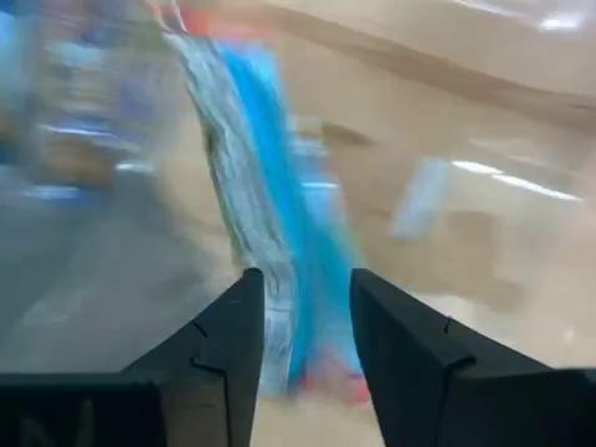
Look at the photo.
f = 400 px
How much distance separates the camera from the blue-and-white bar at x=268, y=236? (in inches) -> roughly 7.9 in
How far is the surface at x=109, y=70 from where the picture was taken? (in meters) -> roughly 0.231 m
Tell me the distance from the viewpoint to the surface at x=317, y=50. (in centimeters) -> roughly 20.5 cm
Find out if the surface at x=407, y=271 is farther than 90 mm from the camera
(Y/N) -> Y
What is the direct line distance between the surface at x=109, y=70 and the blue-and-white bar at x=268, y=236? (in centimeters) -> roughly 14.0 cm
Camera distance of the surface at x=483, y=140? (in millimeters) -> roughly 191 mm
